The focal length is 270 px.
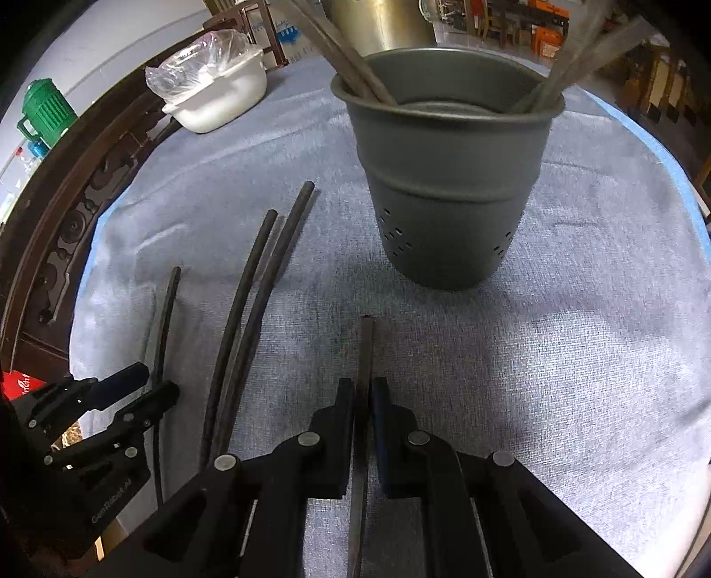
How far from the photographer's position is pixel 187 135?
333 millimetres

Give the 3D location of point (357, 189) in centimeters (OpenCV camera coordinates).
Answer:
(-0.1, -8.7, 17.8)

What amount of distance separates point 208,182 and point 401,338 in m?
0.26

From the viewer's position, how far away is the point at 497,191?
0.07 metres

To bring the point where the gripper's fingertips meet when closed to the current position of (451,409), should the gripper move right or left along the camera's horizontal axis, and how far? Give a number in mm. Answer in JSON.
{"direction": "right", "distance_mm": 41}

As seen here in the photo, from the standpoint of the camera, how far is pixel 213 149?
269 millimetres

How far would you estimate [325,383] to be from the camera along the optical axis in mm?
133

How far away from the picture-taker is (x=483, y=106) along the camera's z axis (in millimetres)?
90

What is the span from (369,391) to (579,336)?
115mm

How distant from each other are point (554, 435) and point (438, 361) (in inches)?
2.88

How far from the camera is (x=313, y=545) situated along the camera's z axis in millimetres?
102

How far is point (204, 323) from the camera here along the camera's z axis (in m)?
0.16

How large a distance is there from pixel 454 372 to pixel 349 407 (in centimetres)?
5.4

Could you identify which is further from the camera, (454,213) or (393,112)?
(454,213)

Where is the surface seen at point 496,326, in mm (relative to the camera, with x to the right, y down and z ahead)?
(68, 6, 124)

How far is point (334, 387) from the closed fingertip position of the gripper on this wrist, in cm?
1.4

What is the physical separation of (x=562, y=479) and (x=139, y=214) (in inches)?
18.89

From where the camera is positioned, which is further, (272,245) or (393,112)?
(272,245)

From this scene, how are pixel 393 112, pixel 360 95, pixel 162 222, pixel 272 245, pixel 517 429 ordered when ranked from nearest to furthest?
1. pixel 393 112
2. pixel 360 95
3. pixel 517 429
4. pixel 272 245
5. pixel 162 222

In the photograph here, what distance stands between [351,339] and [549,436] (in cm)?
11.4

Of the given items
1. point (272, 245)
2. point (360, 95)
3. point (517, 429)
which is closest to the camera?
point (360, 95)

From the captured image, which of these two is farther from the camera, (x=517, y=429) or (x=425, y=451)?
(x=517, y=429)

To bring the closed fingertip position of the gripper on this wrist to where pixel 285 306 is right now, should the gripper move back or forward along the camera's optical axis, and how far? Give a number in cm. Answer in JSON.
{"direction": "forward", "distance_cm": 2.4}

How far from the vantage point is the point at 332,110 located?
237 mm

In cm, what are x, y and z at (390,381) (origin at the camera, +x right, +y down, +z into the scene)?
(1.5, 3.2, 12.7)

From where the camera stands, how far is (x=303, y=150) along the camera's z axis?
213 millimetres

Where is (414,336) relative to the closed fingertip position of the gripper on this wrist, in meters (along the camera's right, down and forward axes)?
(0.026, -0.025, 0.003)
